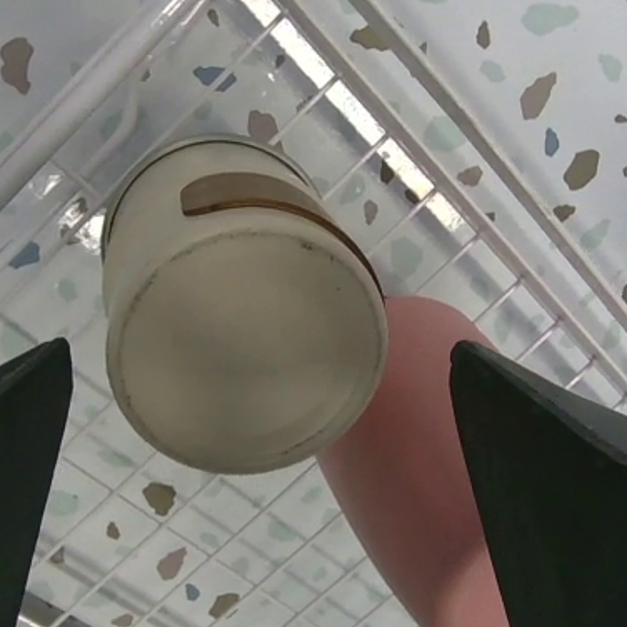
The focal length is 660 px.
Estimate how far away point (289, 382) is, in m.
0.149
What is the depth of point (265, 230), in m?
0.138
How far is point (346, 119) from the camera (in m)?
0.263
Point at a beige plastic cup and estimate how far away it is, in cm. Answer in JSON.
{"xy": [249, 336], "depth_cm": 14.3}
